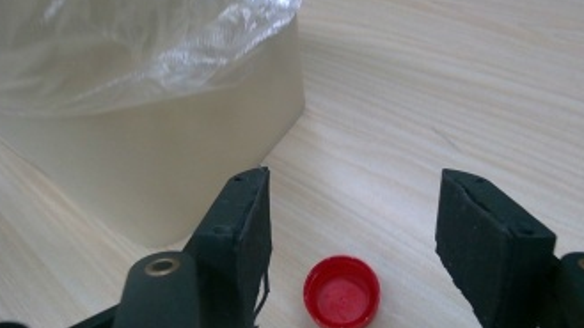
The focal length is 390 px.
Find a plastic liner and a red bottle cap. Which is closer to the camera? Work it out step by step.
Plastic liner: at (121, 20), depth: about 11.8 cm
Red bottle cap: at (341, 296), depth: about 17.1 cm
Comparison: 11.8 < 17.1
Answer: plastic liner
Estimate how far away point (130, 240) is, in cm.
20.2
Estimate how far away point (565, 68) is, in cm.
25.4
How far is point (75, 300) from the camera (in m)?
0.185
